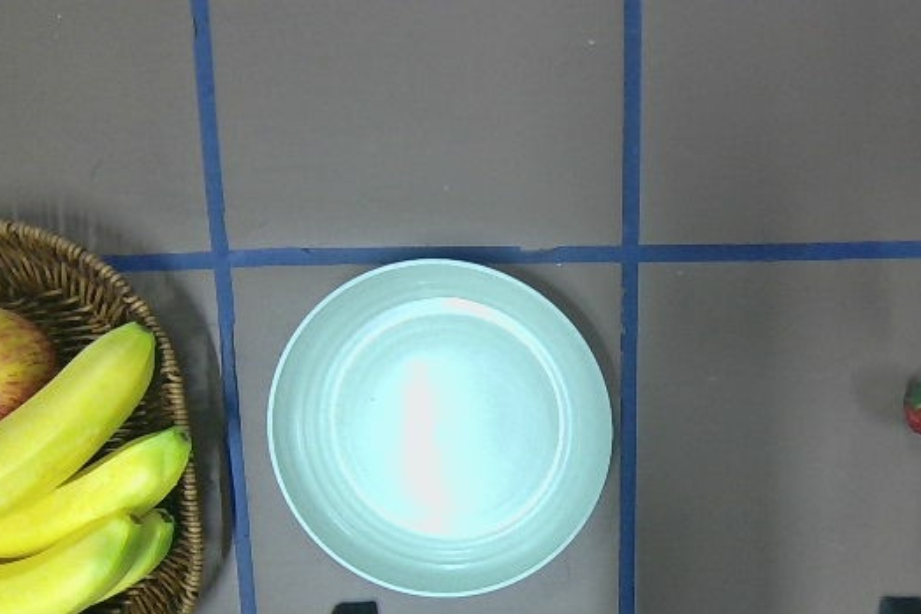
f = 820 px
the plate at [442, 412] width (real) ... 19.8 centimetres
